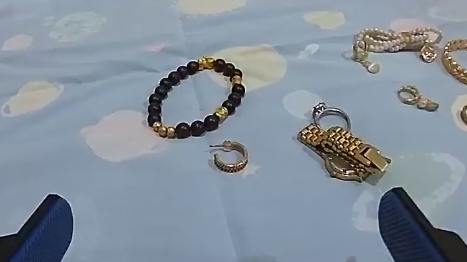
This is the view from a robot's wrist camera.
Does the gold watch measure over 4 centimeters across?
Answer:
No
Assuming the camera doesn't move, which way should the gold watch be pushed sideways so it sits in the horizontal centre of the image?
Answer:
Left
